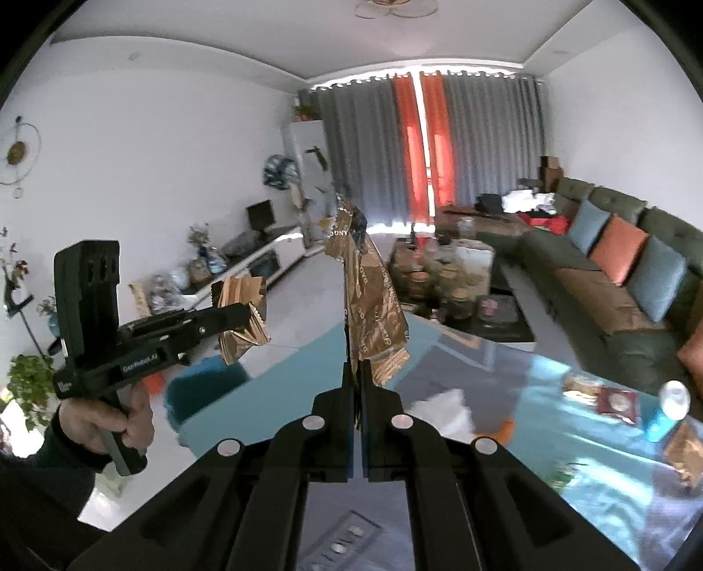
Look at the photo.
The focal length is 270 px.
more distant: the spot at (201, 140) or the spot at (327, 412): the spot at (201, 140)
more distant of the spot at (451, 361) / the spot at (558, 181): the spot at (558, 181)
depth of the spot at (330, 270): 9.6 ft
